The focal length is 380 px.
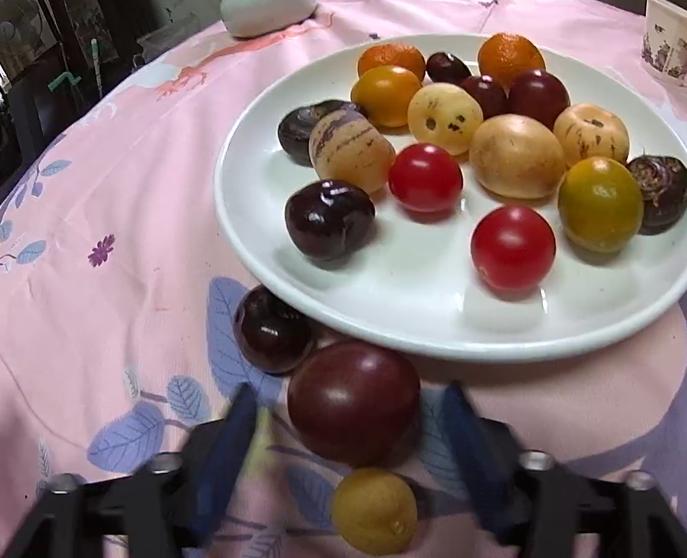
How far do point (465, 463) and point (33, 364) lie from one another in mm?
241

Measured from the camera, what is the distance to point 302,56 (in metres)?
0.33

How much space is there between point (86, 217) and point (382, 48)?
25.2 centimetres

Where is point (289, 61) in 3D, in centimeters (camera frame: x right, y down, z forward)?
(-5.4, -21.6, 32.4)

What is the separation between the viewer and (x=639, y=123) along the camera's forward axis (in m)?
0.16

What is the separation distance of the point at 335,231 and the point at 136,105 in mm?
384

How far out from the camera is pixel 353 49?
23.8 cm

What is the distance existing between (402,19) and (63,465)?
19.87 inches

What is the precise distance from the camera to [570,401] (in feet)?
0.36

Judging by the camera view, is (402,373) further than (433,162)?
No

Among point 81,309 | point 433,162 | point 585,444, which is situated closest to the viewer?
point 585,444

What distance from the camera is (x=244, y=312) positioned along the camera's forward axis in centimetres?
13.4

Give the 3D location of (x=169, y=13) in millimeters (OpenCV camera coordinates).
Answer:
(-750, -1146, 1181)

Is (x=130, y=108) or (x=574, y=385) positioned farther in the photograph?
(x=130, y=108)

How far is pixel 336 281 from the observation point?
0.490ft

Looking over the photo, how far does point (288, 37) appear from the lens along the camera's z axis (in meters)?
0.38

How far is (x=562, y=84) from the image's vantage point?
0.543 feet
